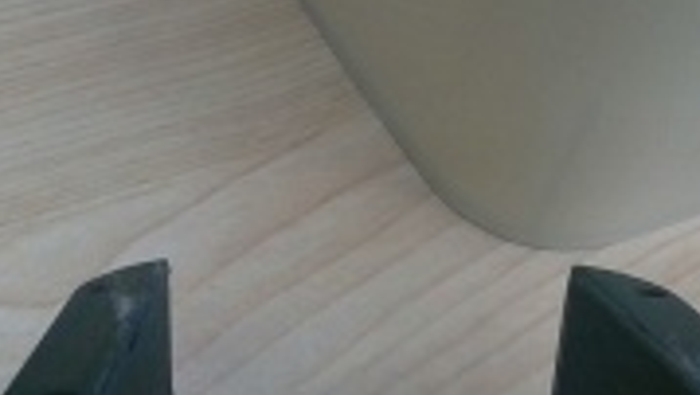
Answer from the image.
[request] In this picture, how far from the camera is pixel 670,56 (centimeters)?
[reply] About 11.6 cm.
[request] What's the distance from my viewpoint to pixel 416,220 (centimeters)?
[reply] About 15.5 cm.
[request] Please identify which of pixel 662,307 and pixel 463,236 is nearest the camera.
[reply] Pixel 662,307.
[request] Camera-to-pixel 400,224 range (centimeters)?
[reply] About 15.4 cm.
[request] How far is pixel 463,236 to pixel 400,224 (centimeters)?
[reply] About 1.1 cm.
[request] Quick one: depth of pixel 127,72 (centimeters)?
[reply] About 16.8 cm.
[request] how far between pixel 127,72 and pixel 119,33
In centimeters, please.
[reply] About 1.1 cm.
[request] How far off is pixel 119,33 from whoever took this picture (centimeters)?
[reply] About 17.4 cm.
